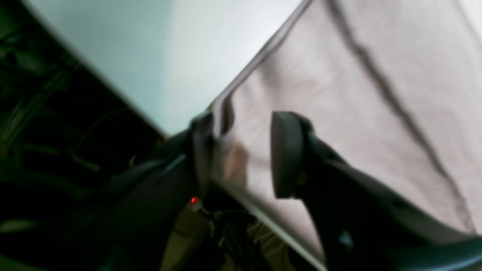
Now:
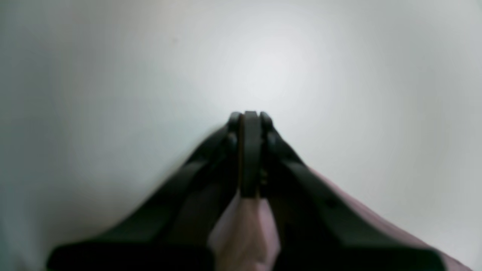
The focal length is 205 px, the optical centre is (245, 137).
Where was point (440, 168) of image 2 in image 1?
[456, 61]
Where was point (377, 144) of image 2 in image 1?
[425, 28]
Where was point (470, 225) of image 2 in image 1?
[469, 107]
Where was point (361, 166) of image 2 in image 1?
[415, 39]
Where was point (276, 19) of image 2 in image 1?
out of view
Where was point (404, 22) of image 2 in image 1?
out of view
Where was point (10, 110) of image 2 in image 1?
out of view
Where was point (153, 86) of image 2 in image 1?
out of view
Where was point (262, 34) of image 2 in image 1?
out of view
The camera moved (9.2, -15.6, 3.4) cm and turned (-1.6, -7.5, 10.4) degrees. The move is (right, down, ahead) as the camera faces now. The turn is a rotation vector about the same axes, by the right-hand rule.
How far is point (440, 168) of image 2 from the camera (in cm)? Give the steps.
Match in image 1: (456, 61)
Lens distortion: too large to triangulate
Depth ≈ 15.3 cm
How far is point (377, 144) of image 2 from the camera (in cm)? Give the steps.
Match in image 1: (425, 28)
Lens distortion: small
Corrected for the turn = (425, 28) rotated by (1.6, 7.5, -10.4) degrees = (455, -33)
Parallax in y = -33 − 144 = -177 px
Pixels from centre = -33 − 137 = -170 px
Depth = (focal length × move down − pixels from centre × move ahead) ÷ parallax = (205 × (-15.6) − (-170) × 3.4) ÷ (-177) = (-3198 − (-578)) ÷ (-177) = -2620 ÷ (-177) = 14.8 cm
